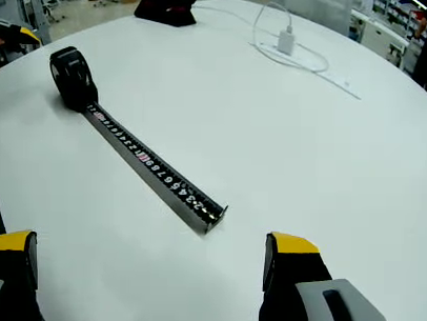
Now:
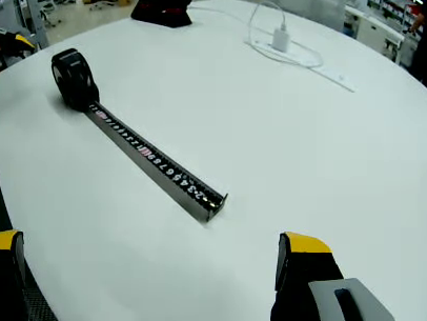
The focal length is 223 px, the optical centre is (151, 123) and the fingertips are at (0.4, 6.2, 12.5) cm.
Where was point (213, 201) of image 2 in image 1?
[212, 212]
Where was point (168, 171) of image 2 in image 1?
[167, 178]
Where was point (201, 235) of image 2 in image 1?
[199, 246]
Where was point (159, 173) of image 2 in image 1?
[157, 180]
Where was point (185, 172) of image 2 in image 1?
[184, 180]
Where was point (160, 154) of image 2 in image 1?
[159, 160]
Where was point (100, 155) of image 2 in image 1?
[97, 158]
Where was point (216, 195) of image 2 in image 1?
[215, 206]
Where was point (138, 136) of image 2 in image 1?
[136, 140]
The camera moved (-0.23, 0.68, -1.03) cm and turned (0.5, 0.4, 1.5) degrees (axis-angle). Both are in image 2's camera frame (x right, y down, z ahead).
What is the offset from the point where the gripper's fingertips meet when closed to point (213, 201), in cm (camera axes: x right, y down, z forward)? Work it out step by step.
In image 1: (212, 212)
Lens distortion: too large to triangulate
Depth ≈ 18.6 cm
Right of the camera ≈ 5.5 cm
Down from the camera ≈ 6.9 cm
Offset = (right, down, depth) - fingertips = (5.5, 6.9, 18.6) - (0.4, 6.2, 12.5) = (5.1, 0.7, 6.1) cm
Between the fingers? no
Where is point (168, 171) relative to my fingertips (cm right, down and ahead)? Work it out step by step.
In image 1: (167, 178)
Lens distortion: small
With the camera's turn undone = (167, 178) rotated by (-0.5, -0.4, -1.5) degrees = (167, 180)
Shift in y = 180 - 171 = 9 px, too small to triangulate
Depth ≈ 22.2 cm
Right of the camera = (x - centre x) · depth / focal length = (168 - 151) · 22.2 / 223 = 1.7 cm
Down from the camera = (y - centre y) · depth / focal length = (171 - 123) · 22.2 / 223 = 4.8 cm
Offset = (right, down, depth) - fingertips = (1.7, 4.8, 22.2) - (0.4, 6.2, 12.5) = (1.3, -1.4, 9.7) cm
Between the fingers? no
